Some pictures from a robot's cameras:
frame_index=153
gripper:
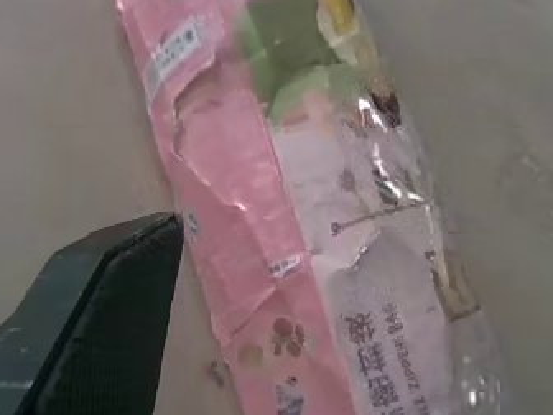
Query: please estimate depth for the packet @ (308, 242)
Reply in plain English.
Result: The camera is 15.0cm from the packet @ (308, 242).
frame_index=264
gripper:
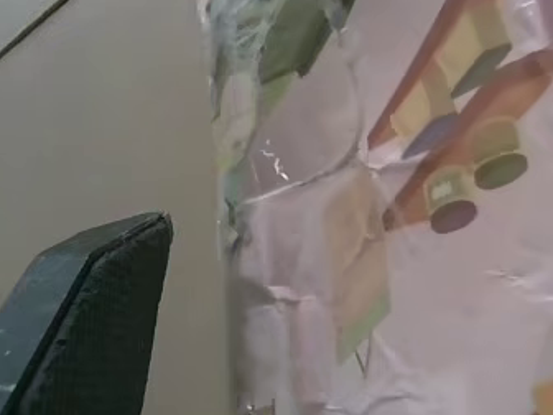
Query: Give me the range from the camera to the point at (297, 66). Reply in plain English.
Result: That's 10.3cm.
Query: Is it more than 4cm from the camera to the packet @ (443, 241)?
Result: yep
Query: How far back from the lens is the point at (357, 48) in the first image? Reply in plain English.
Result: The point at (357, 48) in the first image sits about 17.6cm away.
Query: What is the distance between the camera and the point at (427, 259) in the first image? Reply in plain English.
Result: Depth: 16.1cm.
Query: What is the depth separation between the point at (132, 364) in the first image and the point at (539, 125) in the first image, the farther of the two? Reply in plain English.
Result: I'd say 20.9cm.
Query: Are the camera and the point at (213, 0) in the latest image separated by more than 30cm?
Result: nope
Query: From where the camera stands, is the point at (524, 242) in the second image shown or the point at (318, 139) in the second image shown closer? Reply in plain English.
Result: The point at (524, 242) in the second image shown is the nearer one.
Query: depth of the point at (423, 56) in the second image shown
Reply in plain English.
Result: The depth is 9.0cm.
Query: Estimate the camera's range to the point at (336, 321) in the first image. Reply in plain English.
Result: Depth: 14.5cm.
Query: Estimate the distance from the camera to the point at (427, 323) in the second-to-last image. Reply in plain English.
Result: The depth is 15.4cm.
